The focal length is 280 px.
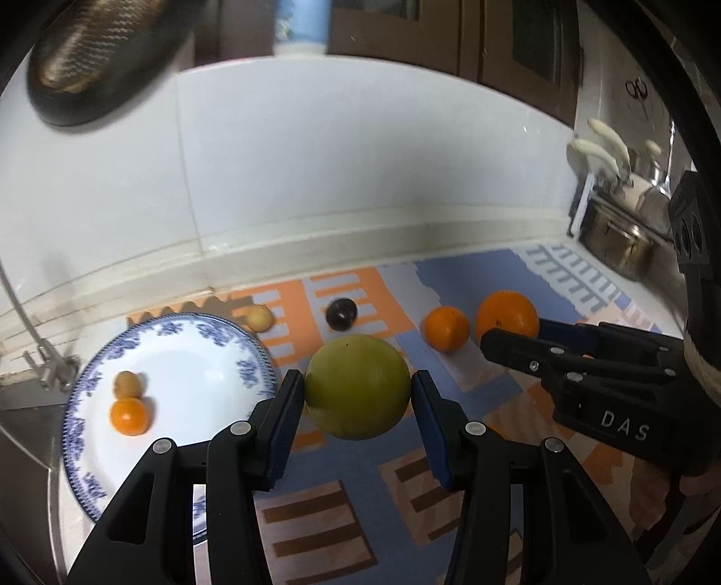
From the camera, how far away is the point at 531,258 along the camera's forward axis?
0.376m

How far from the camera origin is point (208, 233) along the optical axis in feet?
0.860

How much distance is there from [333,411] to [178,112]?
0.280m

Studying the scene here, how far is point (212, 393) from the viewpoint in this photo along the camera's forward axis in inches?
7.26

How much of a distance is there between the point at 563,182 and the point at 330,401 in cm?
61.0

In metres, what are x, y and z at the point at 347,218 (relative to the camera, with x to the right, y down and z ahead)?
(-0.012, -0.104, 0.315)

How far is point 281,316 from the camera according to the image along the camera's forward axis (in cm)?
25.9

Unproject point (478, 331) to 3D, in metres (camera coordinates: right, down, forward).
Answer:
(0.077, 0.016, 0.165)

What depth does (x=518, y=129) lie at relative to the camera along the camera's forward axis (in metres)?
0.307

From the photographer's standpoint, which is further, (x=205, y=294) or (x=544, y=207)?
(x=544, y=207)

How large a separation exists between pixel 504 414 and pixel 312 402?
0.159 metres

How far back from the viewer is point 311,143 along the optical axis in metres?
0.245

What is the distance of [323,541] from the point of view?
0.115m

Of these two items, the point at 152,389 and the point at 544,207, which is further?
the point at 544,207

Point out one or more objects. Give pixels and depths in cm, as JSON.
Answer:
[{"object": "large round yellow-green fruit", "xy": [358, 386], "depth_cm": 10.2}, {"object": "patterned orange-and-blue mat", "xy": [473, 279], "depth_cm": 32.2}, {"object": "small tan round fruit", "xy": [127, 383], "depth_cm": 15.7}, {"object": "small orange citrus", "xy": [130, 417], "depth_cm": 13.8}]

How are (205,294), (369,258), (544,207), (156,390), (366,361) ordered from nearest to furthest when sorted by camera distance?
1. (366,361)
2. (156,390)
3. (205,294)
4. (369,258)
5. (544,207)

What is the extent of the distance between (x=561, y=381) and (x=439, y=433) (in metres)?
0.055

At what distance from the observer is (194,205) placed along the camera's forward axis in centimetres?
23.7
